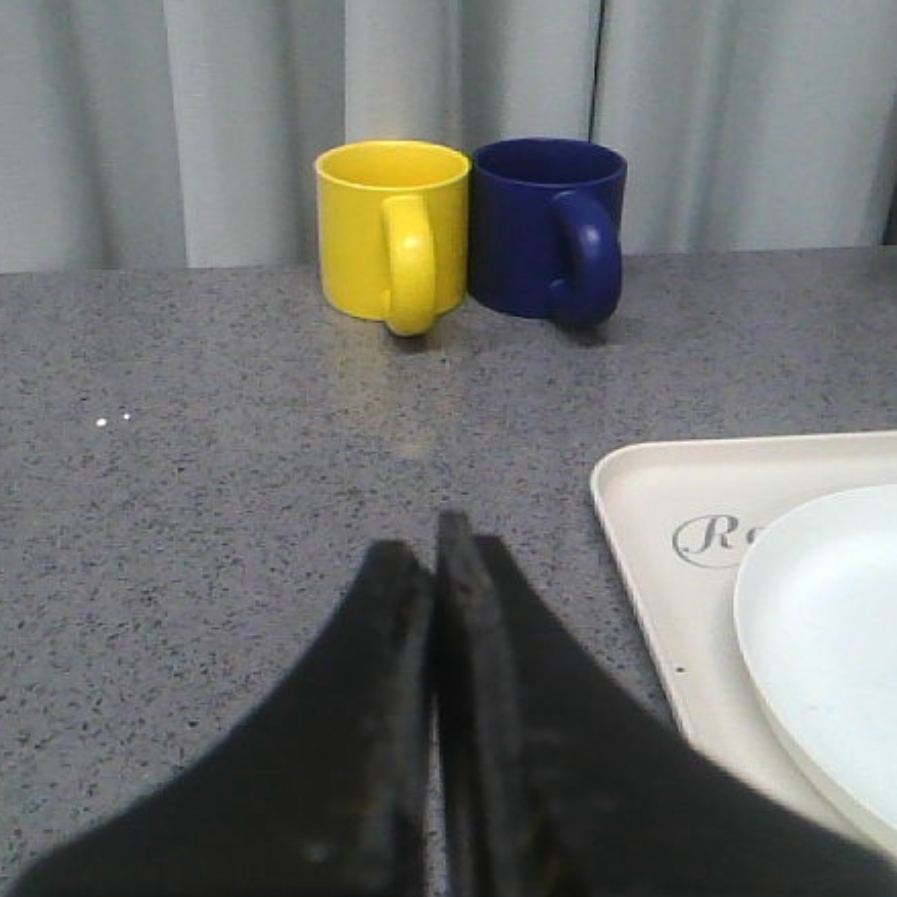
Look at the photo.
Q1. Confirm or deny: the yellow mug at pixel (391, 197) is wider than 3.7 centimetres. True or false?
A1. True.

